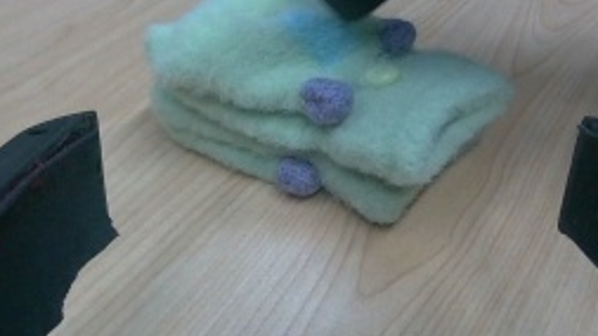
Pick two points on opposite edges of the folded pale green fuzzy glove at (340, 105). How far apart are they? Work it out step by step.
Physical span ~ 10.5 cm
Edge pixels: (167, 26), (455, 157)
Span in pixels = sqrt((455 - 167)**2 + (157 - 26)**2) = 316 px
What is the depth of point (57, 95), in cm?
23.6
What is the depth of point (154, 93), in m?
0.19
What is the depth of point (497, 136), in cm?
19.0
